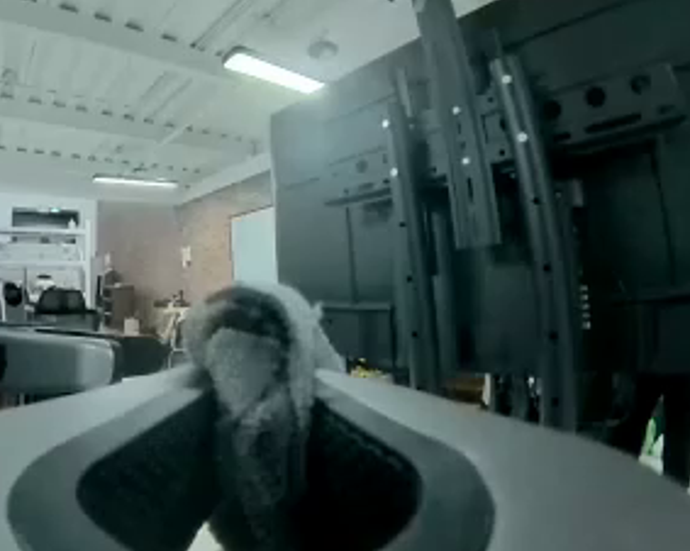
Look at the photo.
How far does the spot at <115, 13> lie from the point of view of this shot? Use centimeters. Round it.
Around 164 cm.
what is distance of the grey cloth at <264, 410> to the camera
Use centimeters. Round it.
I'd say 8 cm.
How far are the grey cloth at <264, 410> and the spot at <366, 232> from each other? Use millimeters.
It comes to 781 mm.
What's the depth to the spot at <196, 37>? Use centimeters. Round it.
I'd estimate 210 cm.
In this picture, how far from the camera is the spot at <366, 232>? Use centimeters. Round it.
About 85 cm from the camera.
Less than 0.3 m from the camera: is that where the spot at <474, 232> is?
No.
